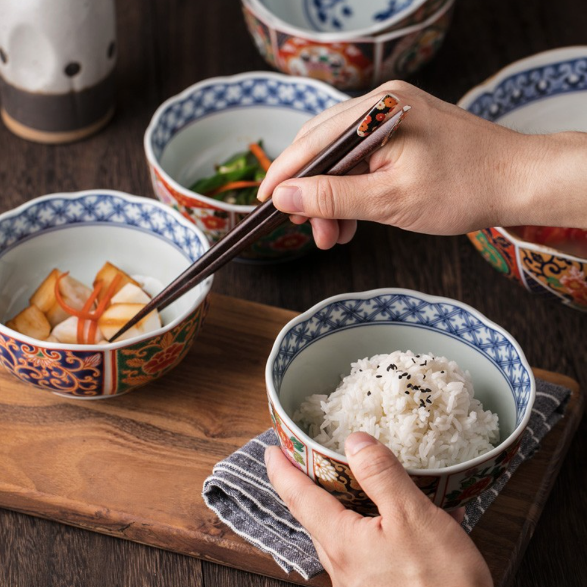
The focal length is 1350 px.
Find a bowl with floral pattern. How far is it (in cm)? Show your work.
Position in the image: (389, 333)
Endpoints: (267, 364), (534, 397)
Size in the image = √((534 - 267)² + (397 - 364)²) = 269 px
True size ≈ 13.2 cm
Distance from the camera = focal length × true size / size in the image = 1350 × 13.2 / 269 = 66.2 cm
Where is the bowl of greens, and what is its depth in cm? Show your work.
Position in the image: (231, 150)
Endpoints: (197, 225), (269, 73)
Size in the image = √((269 - 197)² + (225 - 73)²) = 168 px
True size ≈ 10.7 cm
Distance from the camera = focal length × true size / size in the image = 1350 × 10.7 / 168 = 86.0 cm
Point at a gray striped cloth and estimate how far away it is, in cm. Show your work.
Position in the image: (277, 523)
Endpoints: (220, 517), (556, 421)
Size in the image = √((556 - 220)² + (517 - 421)²) = 349 px
True size ≈ 16.9 cm
Distance from the camera = focal length × true size / size in the image = 1350 × 16.9 / 349 = 65.4 cm
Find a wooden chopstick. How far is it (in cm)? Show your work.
Position in the image: (271, 215)
Endpoints: (111, 339), (409, 106)
Size in the image = √((409 - 111)² + (339 - 106)²) = 378 px
True size ≈ 17.9 cm
Distance from the camera = focal length × true size / size in the image = 1350 × 17.9 / 378 = 63.9 cm
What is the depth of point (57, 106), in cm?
87.8
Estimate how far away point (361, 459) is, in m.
0.576
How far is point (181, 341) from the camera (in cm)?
68.1
